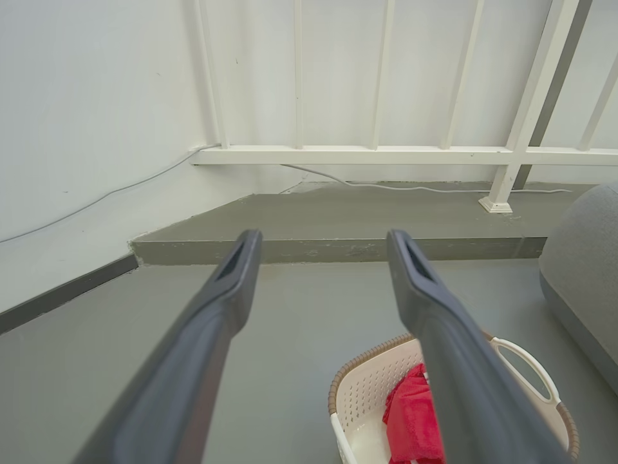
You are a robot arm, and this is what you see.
Point (x=208, y=109) appears at a camera distance of 78.4 cm.
Measured in 3D, the distance from point (x=62, y=255) to point (x=570, y=250) is 105.0 cm.
The estimated distance from point (x=455, y=363) to point (x=458, y=223) is 89.8 cm.
Depth-wise, point (x=570, y=250) exceeds point (x=455, y=363) by 50.7 cm.
As the crow flies, point (x=204, y=159) to point (x=172, y=270) is 30.2 cm.
